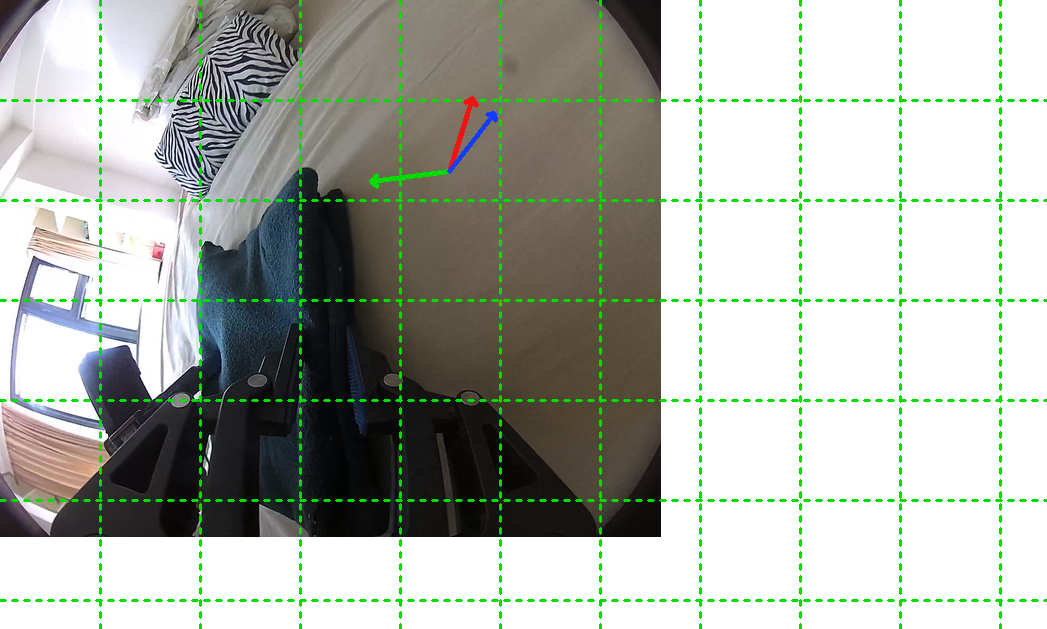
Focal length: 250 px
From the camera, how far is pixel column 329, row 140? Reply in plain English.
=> Pixel column 329, row 140 sits 20.6cm from the camera.
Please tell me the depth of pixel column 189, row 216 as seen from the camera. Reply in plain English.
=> From the viewpoint of this photo, pixel column 189, row 216 is 79.0cm away.
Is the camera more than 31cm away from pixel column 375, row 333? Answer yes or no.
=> no
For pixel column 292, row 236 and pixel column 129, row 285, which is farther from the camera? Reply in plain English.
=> In this photo, of pixel column 292, row 236 and pixel column 129, row 285, the more distant one is pixel column 129, row 285.
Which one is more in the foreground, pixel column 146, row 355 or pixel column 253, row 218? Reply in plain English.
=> Checking pixel column 146, row 355 against pixel column 253, row 218, the one with less depth is pixel column 253, row 218.
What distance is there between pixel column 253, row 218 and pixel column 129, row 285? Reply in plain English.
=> distance from pixel column 253, row 218 to pixel column 129, row 285 is roughly 283.1cm
